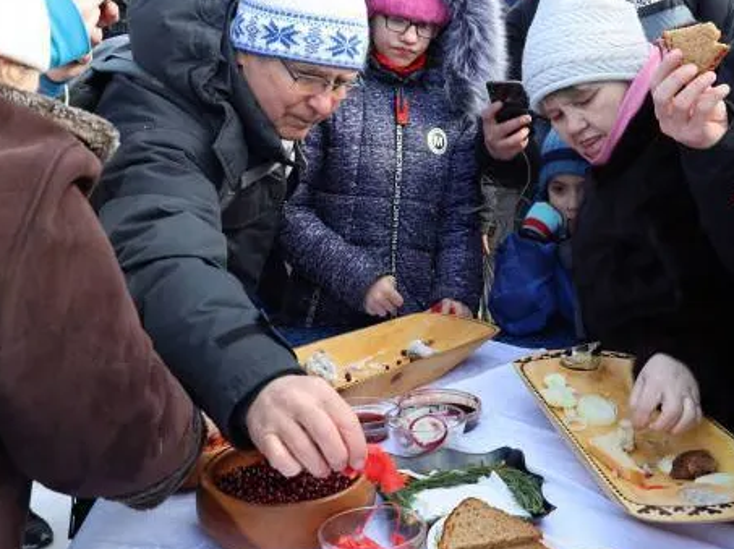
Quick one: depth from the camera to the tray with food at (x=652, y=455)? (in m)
1.61

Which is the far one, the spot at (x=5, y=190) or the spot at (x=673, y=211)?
spot at (x=673, y=211)

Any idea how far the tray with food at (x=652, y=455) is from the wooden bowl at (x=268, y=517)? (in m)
0.56

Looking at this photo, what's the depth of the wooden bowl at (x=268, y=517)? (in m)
1.36

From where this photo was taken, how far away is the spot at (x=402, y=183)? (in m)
2.40

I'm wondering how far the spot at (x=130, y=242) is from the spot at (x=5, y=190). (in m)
0.49

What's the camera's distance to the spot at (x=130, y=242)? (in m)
1.52

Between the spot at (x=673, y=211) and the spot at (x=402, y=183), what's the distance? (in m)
0.82

